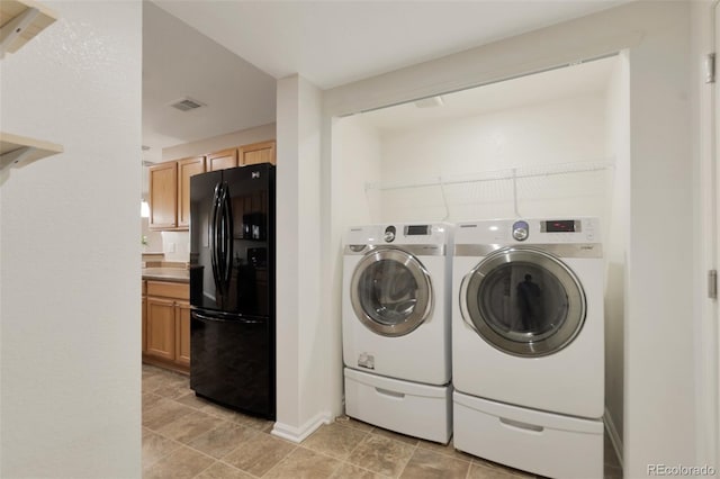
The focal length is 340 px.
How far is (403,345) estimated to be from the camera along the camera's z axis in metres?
2.12

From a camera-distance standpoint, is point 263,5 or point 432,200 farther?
point 432,200

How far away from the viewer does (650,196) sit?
154 cm

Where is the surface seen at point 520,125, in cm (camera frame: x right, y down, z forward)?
(131, -93, 273)

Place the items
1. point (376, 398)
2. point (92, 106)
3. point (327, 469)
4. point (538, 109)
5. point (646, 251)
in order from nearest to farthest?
1. point (92, 106)
2. point (646, 251)
3. point (327, 469)
4. point (376, 398)
5. point (538, 109)

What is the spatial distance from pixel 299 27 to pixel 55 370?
1.80 m

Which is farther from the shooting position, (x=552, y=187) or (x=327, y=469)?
(x=552, y=187)

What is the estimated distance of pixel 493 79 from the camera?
74.7 inches

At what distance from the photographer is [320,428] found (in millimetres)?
2258

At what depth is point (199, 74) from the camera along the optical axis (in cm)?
246

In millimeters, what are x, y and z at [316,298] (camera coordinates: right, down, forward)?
(-302, 412, 2340)

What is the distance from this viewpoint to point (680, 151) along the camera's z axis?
150 cm

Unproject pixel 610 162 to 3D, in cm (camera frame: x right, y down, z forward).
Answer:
(152, -47, 203)

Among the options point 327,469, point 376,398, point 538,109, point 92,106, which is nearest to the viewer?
point 92,106

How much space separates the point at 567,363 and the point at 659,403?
37cm

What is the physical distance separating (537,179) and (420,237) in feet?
3.97

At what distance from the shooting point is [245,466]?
6.09ft

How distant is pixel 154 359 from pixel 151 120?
2.40 m

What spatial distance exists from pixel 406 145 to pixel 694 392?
2.55 m

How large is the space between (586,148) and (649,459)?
1970 millimetres

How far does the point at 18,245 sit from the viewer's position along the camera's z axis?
40.2 inches

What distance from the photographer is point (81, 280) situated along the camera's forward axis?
3.80 feet

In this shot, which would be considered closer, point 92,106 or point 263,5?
point 92,106
